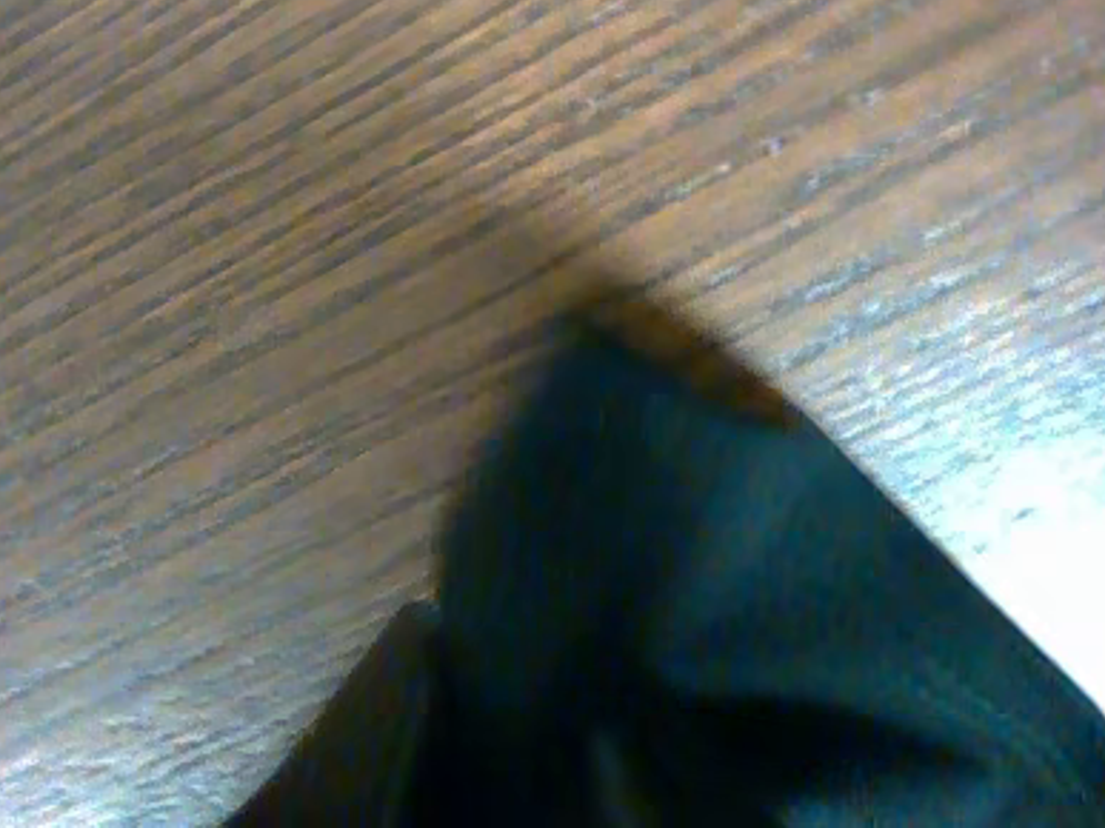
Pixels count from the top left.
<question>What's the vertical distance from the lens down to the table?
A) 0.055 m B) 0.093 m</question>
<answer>B)</answer>
